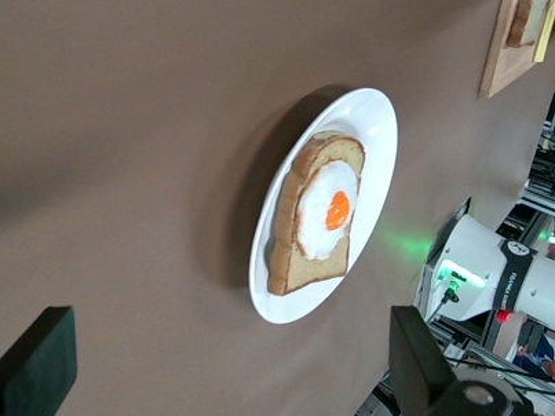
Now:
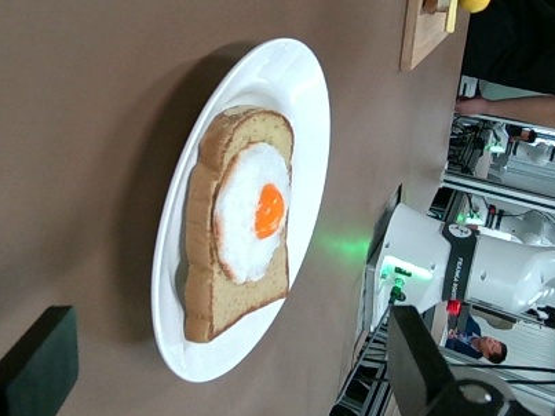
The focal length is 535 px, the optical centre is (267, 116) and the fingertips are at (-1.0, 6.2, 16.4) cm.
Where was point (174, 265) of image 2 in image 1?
[266, 238]
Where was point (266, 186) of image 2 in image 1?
[337, 193]
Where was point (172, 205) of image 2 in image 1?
[272, 197]
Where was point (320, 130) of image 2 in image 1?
[387, 153]
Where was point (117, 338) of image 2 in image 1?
[224, 281]
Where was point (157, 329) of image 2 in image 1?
[251, 280]
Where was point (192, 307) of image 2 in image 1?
[274, 270]
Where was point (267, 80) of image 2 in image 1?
[350, 114]
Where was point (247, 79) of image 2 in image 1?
[335, 114]
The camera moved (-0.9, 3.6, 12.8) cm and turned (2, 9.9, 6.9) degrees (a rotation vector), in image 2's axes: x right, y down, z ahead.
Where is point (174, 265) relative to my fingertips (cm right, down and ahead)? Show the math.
Same point in image 1: (266, 238)
Lens distortion: small, but the shift is too small to rely on once the turn is undone
Depth by eye ~ 31.3 cm
Right of the camera = (x - centre x) * depth / focal length = (174 - 267) * 31.3 / 535 = -5.4 cm
Down from the camera = (y - centre y) * depth / focal length = (265 - 116) * 31.3 / 535 = 8.7 cm
Offset = (right, down, depth) - fingertips = (-5.4, 8.7, 31.3) - (-1.0, 6.2, 16.4) = (-4.4, 2.5, 14.9) cm
Between the fingers? no
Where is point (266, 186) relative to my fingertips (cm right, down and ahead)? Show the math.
Same point in image 1: (337, 193)
Lens distortion: small
With the camera's turn undone = (337, 193) rotated by (-2, -9.9, -6.9) degrees = (254, 208)
Parallax in y = 208 - 186 = 22 px
Pixels from centre = 208 - 116 = 92 px
Depth = (focal length * move down - pixels from centre * move ahead) / parallax = (535 * 3.6 - 92 * 12.8) / 22 = (1926 - 1177.6) / 22 = 748.4 / 22 = 34.0 cm
Right of the camera = (x - centre x) * depth / focal length = (266 - 267) * 34.0 / 535 = -0.1 cm
Down from the camera = (y - centre y) * depth / focal length = (186 - 116) * 34.0 / 535 = 4.4 cm
Offset = (right, down, depth) - fingertips = (-0.1, 4.4, 34.0) - (-1.0, 6.2, 16.4) = (0.9, -1.8, 17.6) cm
Between the fingers? no
